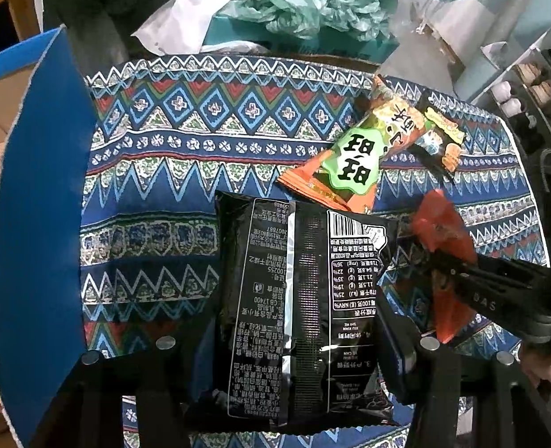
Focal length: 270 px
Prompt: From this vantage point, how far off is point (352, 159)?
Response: 20.5cm

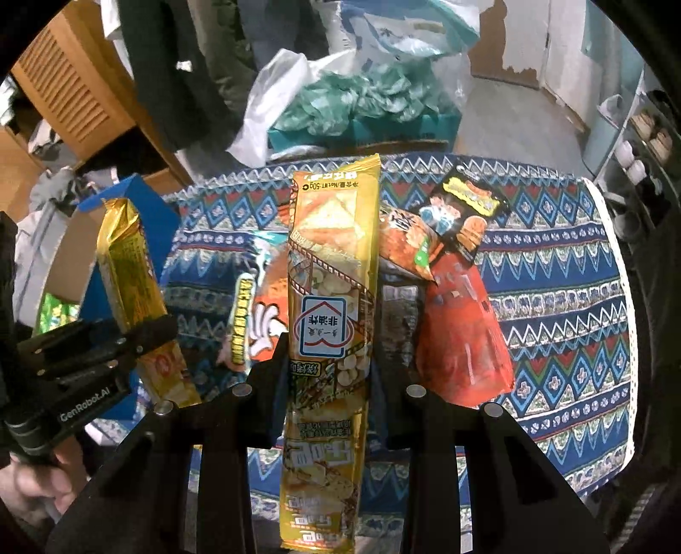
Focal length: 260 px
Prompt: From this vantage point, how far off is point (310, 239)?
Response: 10.8cm

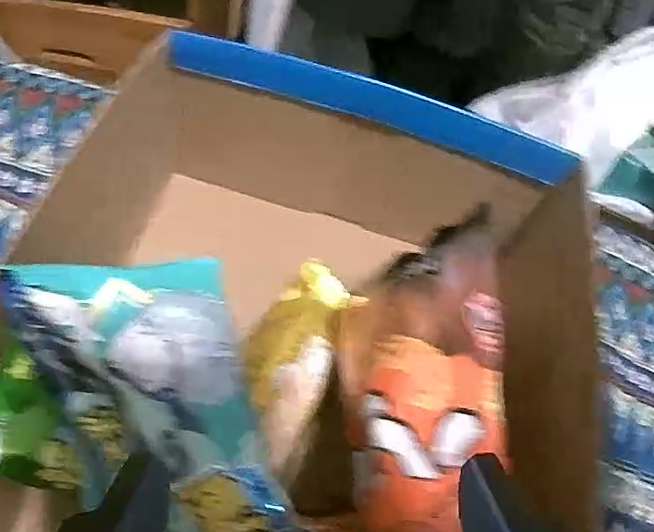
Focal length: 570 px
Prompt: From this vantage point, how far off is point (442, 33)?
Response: 53.1cm

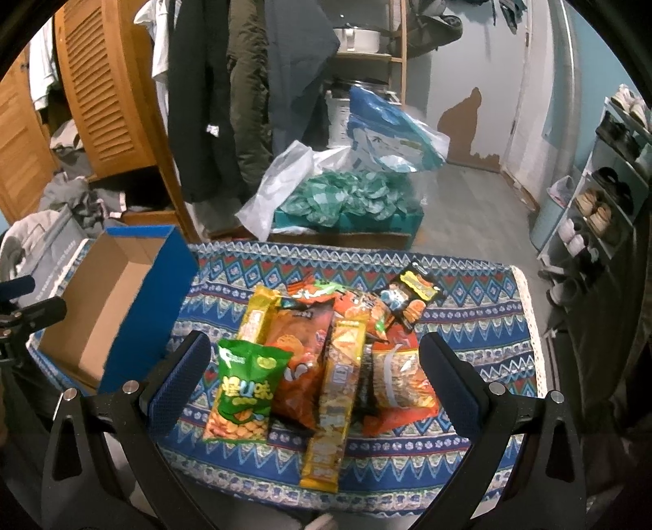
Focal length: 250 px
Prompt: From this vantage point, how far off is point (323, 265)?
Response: 43.0cm

